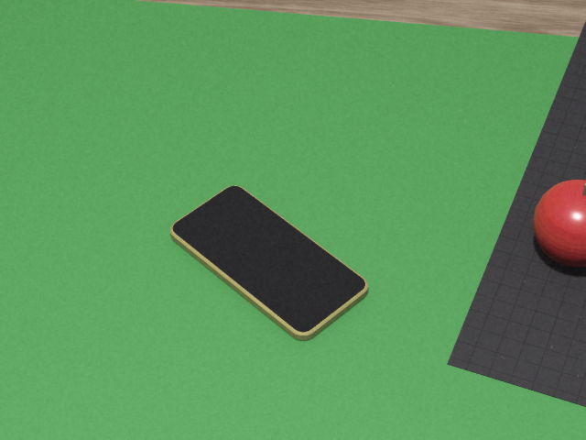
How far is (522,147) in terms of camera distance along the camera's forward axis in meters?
1.089

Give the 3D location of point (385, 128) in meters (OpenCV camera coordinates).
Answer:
(0.076, -0.074, 1.105)

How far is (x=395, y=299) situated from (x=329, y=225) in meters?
0.086

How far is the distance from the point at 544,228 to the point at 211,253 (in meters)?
0.242

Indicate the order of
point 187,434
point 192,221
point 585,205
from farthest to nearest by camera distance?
point 192,221
point 585,205
point 187,434

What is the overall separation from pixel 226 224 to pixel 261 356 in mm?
122

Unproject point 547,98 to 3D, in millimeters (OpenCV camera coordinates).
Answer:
(211, -101, 1129)

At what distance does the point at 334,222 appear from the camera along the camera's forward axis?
103.4 cm

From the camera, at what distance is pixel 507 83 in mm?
1142

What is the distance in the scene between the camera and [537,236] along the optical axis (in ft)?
3.231

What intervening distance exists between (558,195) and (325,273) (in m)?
0.176

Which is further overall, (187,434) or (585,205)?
(585,205)

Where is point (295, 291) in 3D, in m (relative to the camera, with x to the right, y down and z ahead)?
(0.002, 0.051, 0.977)

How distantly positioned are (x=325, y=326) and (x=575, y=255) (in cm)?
18.5

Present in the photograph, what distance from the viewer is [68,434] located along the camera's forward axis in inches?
35.57

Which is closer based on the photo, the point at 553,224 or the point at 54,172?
the point at 553,224

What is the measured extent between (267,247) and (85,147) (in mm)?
189

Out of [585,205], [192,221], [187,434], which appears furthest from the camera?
[192,221]

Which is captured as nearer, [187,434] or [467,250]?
[187,434]

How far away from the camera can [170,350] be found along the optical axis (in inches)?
37.45

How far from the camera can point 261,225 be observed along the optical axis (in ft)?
3.352

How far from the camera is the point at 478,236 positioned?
40.26 inches

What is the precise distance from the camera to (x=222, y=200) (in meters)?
1.040
